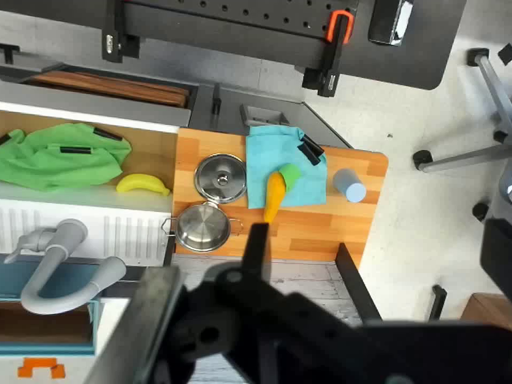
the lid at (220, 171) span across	90 mm
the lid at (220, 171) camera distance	697 mm
